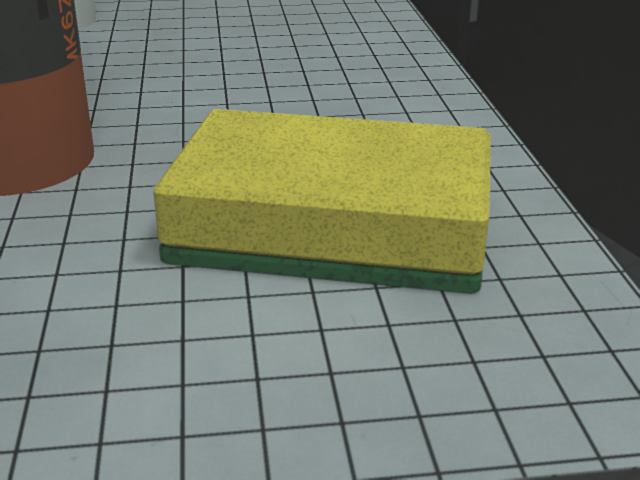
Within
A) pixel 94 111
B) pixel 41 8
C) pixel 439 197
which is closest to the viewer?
pixel 439 197

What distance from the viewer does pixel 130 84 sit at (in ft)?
1.318

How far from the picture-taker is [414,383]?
0.222 m

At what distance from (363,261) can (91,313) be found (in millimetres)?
78

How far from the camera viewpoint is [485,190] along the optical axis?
257mm

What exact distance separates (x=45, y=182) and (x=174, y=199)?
0.256ft

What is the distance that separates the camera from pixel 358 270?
258mm

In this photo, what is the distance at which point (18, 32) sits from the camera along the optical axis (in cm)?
28.5

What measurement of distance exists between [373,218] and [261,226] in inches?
1.28

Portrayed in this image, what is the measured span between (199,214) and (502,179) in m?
0.119

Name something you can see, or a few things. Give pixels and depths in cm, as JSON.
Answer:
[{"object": "sponge", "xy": [329, 200], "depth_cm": 25.0}]

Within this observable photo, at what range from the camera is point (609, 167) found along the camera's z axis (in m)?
2.220

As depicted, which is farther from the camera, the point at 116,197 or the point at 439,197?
the point at 116,197

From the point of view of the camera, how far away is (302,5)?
0.513 meters

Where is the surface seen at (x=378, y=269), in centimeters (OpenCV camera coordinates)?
(1.7, 0.9, 25.7)

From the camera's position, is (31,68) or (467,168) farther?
(31,68)

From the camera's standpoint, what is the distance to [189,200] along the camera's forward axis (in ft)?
0.840

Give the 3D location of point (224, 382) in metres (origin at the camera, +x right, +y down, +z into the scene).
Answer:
(-0.024, 0.035, 0.222)
